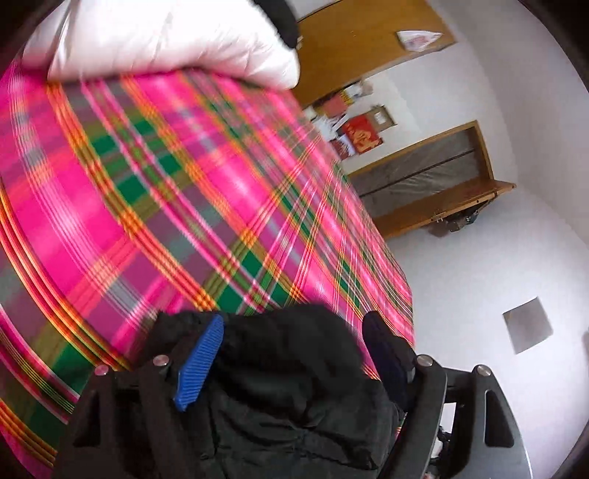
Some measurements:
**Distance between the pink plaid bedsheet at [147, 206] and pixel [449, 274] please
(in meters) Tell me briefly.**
2.302 metres or so.

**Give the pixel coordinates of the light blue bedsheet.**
No light blue bedsheet in view, so I can't say.

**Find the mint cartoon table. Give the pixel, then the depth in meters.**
I can't tell, because I don't see any mint cartoon table.

